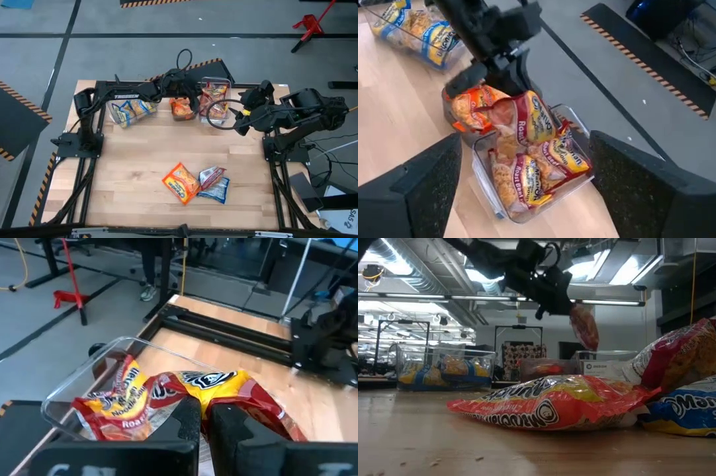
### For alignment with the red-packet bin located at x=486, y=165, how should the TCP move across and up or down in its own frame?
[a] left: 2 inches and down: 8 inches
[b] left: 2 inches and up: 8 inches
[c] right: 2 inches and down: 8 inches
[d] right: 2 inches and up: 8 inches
[a] left: 2 inches and down: 8 inches

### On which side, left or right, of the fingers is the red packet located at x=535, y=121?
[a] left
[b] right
[b] right

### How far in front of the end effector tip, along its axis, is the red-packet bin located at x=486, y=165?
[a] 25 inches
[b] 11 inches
[b] 11 inches

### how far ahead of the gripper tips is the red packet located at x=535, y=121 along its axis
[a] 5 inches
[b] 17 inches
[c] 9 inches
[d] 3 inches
[c] 9 inches

